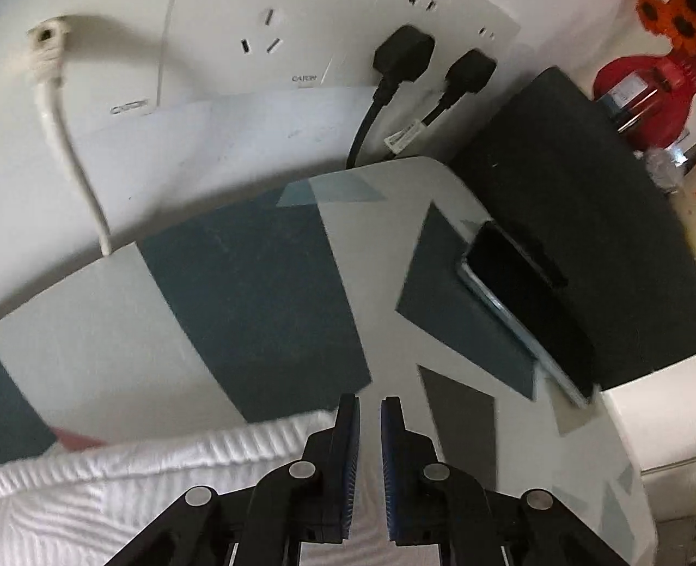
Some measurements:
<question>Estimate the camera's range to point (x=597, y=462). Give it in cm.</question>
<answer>I'd estimate 19.4 cm.</answer>
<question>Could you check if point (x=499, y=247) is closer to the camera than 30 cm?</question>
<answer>yes</answer>
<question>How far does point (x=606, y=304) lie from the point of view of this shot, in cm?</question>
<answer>Depth: 22.5 cm.</answer>
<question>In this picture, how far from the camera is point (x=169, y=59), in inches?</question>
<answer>Point (x=169, y=59) sits about 3.3 in away.</answer>
